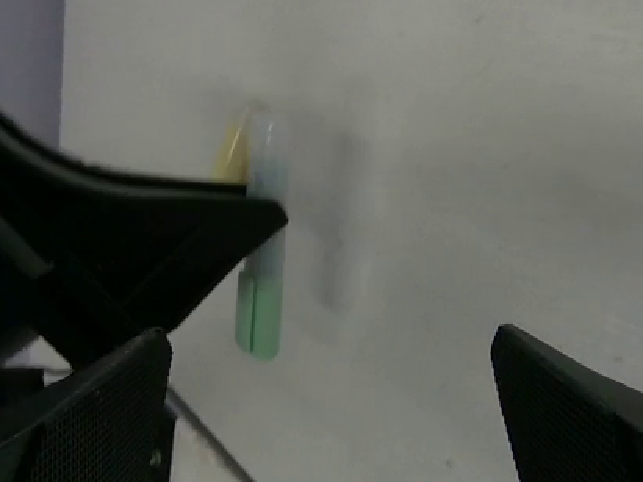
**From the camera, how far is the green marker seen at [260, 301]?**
297 millimetres

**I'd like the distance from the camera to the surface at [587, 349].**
226 millimetres

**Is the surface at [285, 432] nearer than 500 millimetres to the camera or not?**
yes

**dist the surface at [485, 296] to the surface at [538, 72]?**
93 millimetres

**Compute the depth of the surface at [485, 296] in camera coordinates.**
261 millimetres

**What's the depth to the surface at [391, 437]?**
310 millimetres

